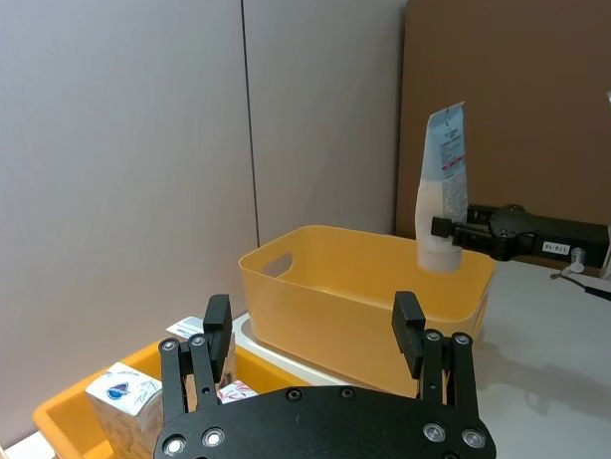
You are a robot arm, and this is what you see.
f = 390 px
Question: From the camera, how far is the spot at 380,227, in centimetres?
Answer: ~94.5 centimetres.

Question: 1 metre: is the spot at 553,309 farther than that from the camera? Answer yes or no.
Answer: No.

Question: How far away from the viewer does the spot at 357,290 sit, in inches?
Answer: ~25.4 inches.

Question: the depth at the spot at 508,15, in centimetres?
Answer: ~69.0 centimetres.

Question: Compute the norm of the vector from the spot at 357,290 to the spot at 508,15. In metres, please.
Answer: ~0.550 metres.

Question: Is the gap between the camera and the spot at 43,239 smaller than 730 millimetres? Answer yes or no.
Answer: Yes.

